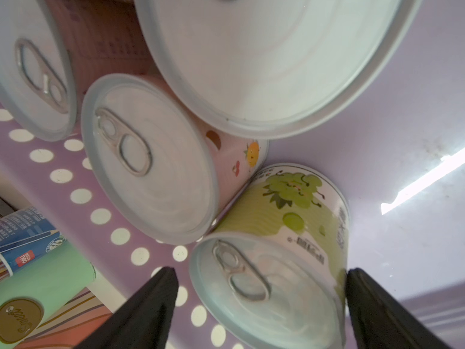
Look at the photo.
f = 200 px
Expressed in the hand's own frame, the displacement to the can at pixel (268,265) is 0 centimeters right, 2 centimeters up and 1 centimeter back.
